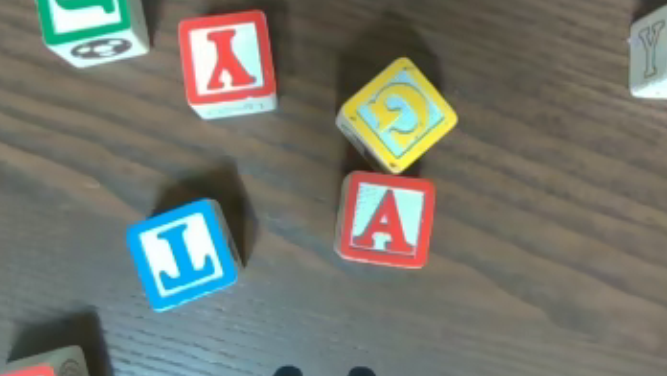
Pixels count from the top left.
Q: Tell me the distance from the viewpoint to the point at (460, 267).
A: 24.5 centimeters
Q: What distance is there between the point at (50, 139) and the point at (574, 355)?
A: 22.0 centimeters
Q: From the camera, how far is the point at (66, 342)?
A: 23.4 centimeters
